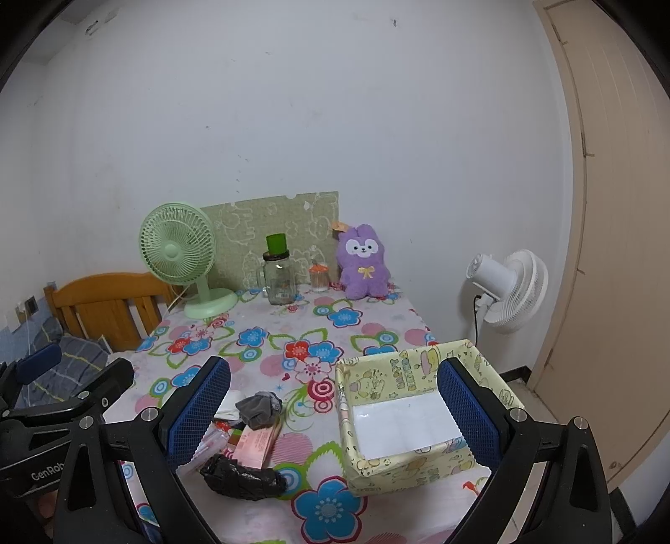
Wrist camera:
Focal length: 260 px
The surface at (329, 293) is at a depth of 75.7cm.
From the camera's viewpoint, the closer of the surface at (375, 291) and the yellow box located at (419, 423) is the yellow box located at (419, 423).
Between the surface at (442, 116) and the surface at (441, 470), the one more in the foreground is the surface at (441, 470).
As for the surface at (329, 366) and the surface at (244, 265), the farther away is the surface at (244, 265).
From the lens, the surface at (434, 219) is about 78.9cm away.
